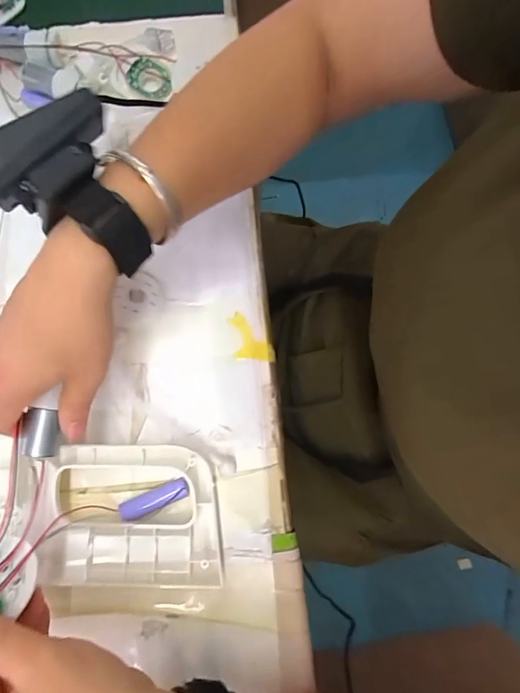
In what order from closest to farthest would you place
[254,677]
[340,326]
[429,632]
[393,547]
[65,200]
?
[65,200]
[254,677]
[340,326]
[393,547]
[429,632]

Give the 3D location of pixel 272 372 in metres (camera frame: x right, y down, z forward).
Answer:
(0.003, 0.020, 0.317)

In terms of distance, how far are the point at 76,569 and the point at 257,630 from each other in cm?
12.7

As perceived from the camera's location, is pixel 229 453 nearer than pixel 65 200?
No

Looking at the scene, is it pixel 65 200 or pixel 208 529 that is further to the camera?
pixel 208 529

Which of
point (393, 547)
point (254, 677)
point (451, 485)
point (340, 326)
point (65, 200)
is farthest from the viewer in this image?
point (393, 547)

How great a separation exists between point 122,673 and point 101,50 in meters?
0.456

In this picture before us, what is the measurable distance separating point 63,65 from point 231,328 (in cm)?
29.6

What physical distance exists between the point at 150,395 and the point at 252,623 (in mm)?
169

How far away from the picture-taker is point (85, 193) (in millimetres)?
173

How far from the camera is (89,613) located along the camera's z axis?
0.258 m

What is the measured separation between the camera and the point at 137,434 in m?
0.287

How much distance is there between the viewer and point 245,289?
0.328m

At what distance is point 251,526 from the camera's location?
0.948 feet

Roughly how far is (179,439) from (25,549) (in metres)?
0.118

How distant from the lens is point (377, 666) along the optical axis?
83.4 cm

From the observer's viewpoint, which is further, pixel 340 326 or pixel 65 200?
pixel 340 326

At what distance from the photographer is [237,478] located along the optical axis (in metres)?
0.294

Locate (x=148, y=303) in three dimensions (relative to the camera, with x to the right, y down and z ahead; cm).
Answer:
(-9.2, -3.4, 29.5)

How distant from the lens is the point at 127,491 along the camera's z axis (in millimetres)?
280

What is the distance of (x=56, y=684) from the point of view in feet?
0.562

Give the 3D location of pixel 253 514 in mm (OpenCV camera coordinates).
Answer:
(-11, 121, 291)

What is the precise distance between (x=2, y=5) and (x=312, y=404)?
49.3cm
